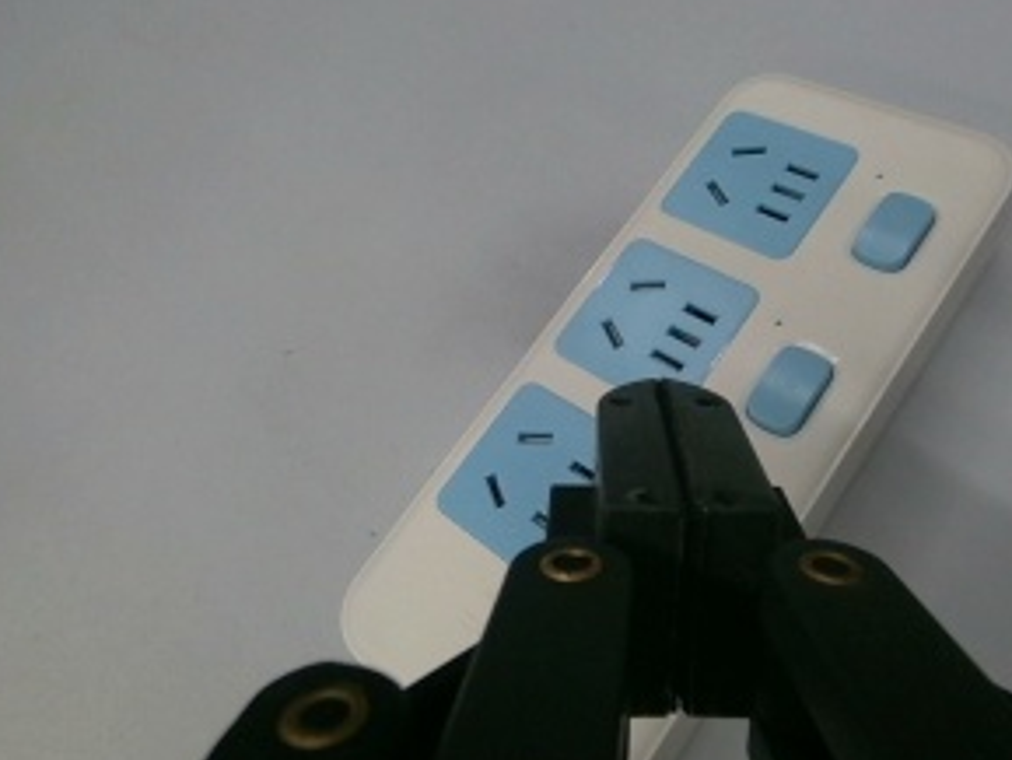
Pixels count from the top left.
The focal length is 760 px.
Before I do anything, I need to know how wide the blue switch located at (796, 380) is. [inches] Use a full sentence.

To grasp the blue switch located at (796, 380), the gripper must open about 0.5 inches.

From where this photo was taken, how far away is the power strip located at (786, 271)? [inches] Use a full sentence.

The camera sees the power strip located at (786, 271) at a depth of 6.4 inches.

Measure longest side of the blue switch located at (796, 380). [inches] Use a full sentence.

Tip to tip, the blue switch located at (796, 380) measures about 0.7 inches.

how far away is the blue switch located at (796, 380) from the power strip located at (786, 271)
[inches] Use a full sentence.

From the power strip located at (786, 271) to the blue switch located at (796, 380) it is 1.0 inches.

